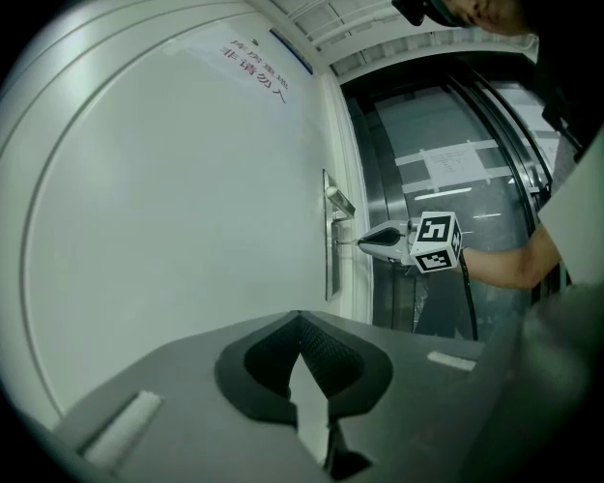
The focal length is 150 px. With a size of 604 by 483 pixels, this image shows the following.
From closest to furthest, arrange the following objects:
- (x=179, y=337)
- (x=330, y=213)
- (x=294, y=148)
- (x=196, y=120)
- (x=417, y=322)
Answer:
1. (x=179, y=337)
2. (x=196, y=120)
3. (x=294, y=148)
4. (x=330, y=213)
5. (x=417, y=322)

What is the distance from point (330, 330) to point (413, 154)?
1.022 metres

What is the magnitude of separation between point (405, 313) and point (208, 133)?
89.8 centimetres

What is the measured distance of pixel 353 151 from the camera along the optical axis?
50.1 cm

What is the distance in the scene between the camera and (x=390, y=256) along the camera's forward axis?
253 mm

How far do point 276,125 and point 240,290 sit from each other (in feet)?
0.978

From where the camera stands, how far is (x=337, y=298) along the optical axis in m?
0.357

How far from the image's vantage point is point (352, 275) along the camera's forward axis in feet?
1.246

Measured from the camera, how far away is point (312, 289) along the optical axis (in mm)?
280

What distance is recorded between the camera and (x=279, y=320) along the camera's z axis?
0.091 m

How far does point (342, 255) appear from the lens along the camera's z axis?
0.388m

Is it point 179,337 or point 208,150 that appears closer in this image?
point 179,337

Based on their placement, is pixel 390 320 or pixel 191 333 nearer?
pixel 191 333

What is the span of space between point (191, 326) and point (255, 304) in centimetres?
8.1

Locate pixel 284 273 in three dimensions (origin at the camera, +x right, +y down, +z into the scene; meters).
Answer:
(-0.027, 0.051, 0.226)

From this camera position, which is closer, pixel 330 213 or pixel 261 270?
pixel 261 270

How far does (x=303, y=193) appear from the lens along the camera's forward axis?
28.7 centimetres

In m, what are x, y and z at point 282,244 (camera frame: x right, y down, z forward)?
(-0.030, 0.005, 0.228)

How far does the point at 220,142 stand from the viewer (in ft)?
0.500

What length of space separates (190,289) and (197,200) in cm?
9.2

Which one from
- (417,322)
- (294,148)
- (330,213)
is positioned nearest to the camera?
(294,148)

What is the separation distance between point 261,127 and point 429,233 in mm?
328

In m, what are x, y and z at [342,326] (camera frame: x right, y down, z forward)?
(0.025, 0.053, 0.081)
